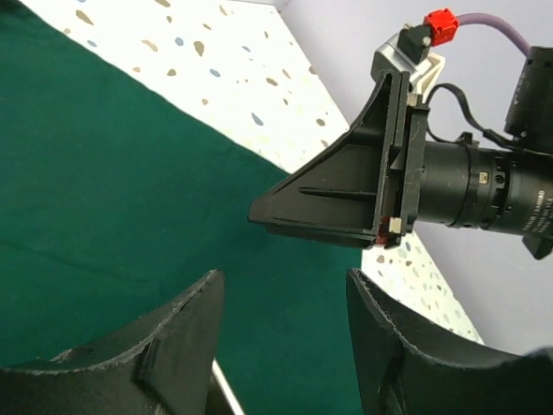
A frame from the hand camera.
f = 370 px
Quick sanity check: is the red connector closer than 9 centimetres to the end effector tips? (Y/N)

N

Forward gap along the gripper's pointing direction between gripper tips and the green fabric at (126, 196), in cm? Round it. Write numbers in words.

thirteen centimetres

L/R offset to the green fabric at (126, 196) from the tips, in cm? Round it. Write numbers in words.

left by fourteen centimetres

